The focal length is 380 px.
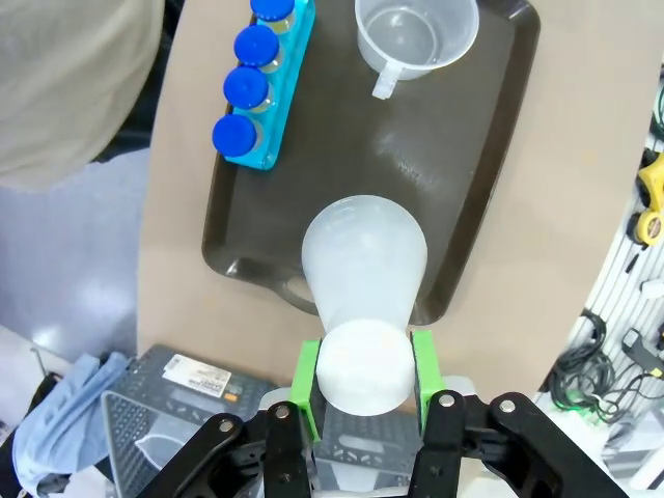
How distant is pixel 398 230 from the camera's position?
213mm

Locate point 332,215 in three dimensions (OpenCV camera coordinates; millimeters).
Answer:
(-1, -23, 222)

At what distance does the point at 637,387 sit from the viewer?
630 mm

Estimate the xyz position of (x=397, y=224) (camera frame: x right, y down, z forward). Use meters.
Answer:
(0.037, -0.018, 0.216)

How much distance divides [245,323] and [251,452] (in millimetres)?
385

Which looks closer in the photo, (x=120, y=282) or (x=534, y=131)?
(x=534, y=131)

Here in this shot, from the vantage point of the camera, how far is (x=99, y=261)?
1.465m

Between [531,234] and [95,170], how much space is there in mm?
1566

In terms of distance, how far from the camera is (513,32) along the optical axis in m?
0.329

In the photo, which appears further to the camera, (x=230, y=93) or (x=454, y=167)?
(x=454, y=167)

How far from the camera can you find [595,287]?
57.8 cm

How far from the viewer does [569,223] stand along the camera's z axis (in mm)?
406

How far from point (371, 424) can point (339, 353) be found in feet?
1.279

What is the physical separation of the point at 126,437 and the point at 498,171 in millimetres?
599

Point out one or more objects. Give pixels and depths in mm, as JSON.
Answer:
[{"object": "flask", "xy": [363, 274], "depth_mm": 172}]

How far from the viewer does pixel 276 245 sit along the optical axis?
1.400 feet

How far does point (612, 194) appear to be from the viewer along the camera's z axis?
1.274 feet

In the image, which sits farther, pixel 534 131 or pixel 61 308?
pixel 61 308
